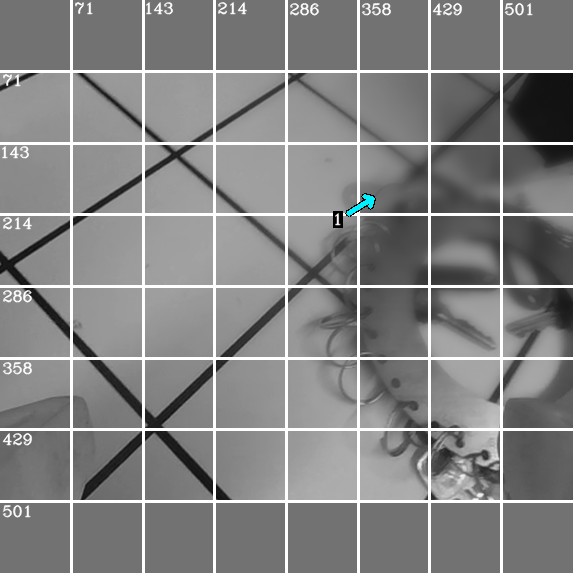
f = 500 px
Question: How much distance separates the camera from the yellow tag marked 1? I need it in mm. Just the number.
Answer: 277

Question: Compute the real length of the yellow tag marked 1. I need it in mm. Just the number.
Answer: 35

